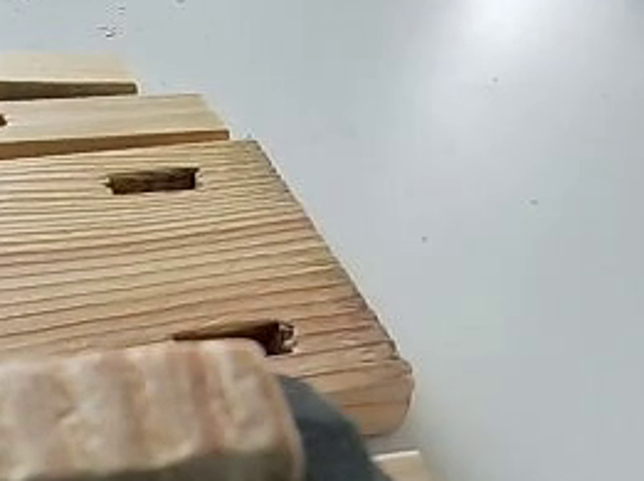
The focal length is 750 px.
Operator: How far from the camera would you say the spot at pixel (35, 319) is? A rough figure will do. Use a full sentence.
Robot: The range from the camera to the spot at pixel (35, 319) is 21cm.
Operator: how far between the held crossbar at (99, 457) and the spot at pixel (415, 329)
A rough figure will do. Use a full sentence.
Robot: Taking depth into account, the held crossbar at (99, 457) and the spot at pixel (415, 329) are 23cm apart.
Operator: Please give distance of the spot at pixel (129, 3) from the spot at pixel (563, 427). A rough figure will do. Use a full sentence.
Robot: A straight line from the spot at pixel (129, 3) to the spot at pixel (563, 427) would be 33cm long.
Operator: From the camera's point of view, which is nearer: the spot at pixel (117, 38) or the held crossbar at (99, 457)? Use a full sentence.
Robot: Depth-wise, of the spot at pixel (117, 38) and the held crossbar at (99, 457), the nearer is the held crossbar at (99, 457).
Operator: depth of the spot at pixel (415, 329)
A rough figure will do. Use a full sentence.
Robot: The estimated depth of the spot at pixel (415, 329) from the camera is 28cm.
Operator: Camera distance of the spot at pixel (129, 3)? A rough figure will do. Use a full sentence.
Robot: The image puts the spot at pixel (129, 3) at a depth of 44cm.
Operator: Of the spot at pixel (489, 117) and the spot at pixel (563, 427), which one is farther from the camera? Use a full sentence.
Robot: In this photo, of the spot at pixel (563, 427) and the spot at pixel (489, 117), the more distant one is the spot at pixel (489, 117).
